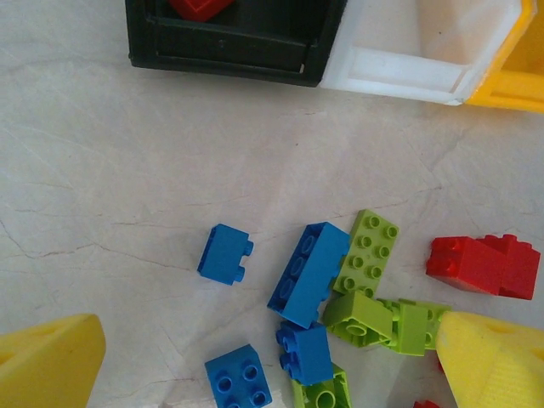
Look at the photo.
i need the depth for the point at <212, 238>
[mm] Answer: 197
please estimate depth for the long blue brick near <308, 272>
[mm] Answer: 203
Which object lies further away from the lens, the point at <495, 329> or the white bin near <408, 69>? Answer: white bin near <408, 69>
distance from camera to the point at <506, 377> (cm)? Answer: 6.8
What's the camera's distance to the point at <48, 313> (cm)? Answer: 19.0
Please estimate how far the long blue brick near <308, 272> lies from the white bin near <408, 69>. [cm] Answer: 15.7
